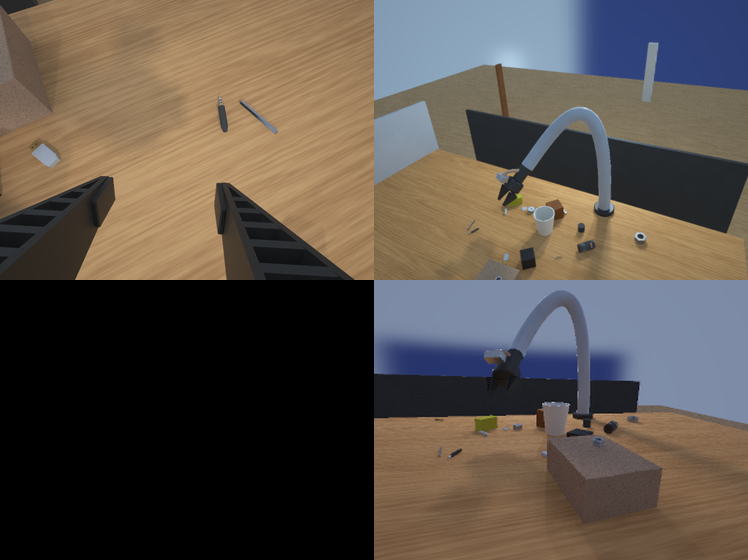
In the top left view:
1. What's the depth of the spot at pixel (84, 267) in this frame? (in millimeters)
Roughly 185 mm.
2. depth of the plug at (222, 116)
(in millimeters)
That's 241 mm.
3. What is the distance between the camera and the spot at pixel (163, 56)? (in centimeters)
The camera is 30.7 cm from the spot at pixel (163, 56).
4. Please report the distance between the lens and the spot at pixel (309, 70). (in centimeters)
About 27.5 cm from the camera.
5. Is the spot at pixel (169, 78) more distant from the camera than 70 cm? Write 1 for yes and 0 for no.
0
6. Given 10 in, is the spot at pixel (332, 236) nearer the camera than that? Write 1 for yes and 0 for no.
1
